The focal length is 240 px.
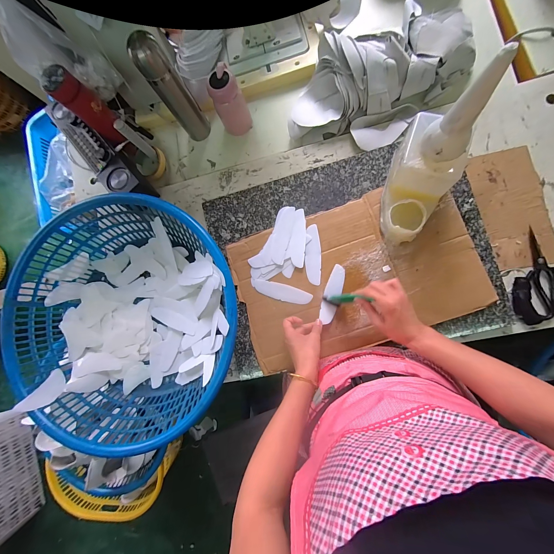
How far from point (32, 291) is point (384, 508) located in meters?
0.784

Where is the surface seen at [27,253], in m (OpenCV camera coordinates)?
(-0.557, -0.053, 0.547)

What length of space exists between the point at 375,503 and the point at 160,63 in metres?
0.724

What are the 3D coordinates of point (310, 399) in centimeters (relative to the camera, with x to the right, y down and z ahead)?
(5.9, 21.2, 42.6)

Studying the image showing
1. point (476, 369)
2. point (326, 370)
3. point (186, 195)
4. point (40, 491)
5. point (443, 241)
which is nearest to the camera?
point (476, 369)

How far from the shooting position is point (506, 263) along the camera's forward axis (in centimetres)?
53.4

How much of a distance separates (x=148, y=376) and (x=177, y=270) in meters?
0.281

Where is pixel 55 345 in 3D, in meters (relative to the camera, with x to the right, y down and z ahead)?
(-0.552, 0.171, 0.611)

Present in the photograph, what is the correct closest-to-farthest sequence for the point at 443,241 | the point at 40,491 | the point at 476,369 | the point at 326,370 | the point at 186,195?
the point at 476,369 → the point at 326,370 → the point at 443,241 → the point at 186,195 → the point at 40,491

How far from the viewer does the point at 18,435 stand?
4.681 feet

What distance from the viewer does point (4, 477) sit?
1343mm

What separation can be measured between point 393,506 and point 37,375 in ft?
2.450

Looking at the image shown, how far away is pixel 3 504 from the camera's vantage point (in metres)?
1.311

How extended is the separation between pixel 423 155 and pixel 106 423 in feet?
2.740

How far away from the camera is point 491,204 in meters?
0.546

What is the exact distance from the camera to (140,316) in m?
0.631

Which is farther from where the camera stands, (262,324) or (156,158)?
(156,158)

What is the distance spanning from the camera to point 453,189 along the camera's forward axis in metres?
0.539

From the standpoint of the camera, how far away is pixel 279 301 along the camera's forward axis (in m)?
0.571

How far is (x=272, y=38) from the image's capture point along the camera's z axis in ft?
2.081

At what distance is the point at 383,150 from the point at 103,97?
677 millimetres

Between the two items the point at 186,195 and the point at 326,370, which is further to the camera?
the point at 186,195

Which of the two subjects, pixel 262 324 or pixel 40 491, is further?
pixel 40 491
